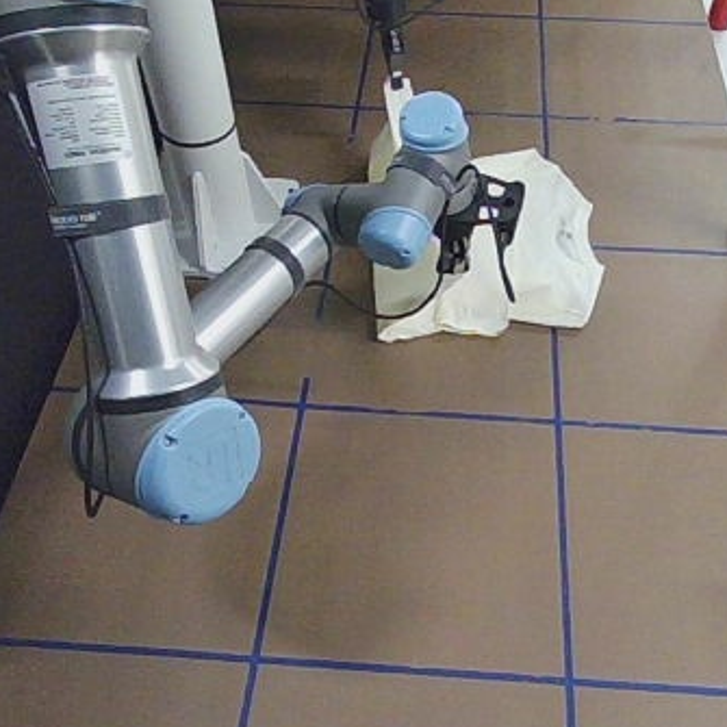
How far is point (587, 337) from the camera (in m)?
1.332
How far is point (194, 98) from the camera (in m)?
1.204
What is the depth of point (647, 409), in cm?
124.7
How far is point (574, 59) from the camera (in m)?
1.823
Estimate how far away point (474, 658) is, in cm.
101.9
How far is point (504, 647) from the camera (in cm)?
103.0
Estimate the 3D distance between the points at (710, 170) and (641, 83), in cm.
32.3
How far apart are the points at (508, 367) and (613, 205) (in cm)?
46.1
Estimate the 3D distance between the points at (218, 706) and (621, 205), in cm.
113.8
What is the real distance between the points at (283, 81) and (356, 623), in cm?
126.9
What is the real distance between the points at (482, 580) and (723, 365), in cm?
56.0
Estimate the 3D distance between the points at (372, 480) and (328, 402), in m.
0.164
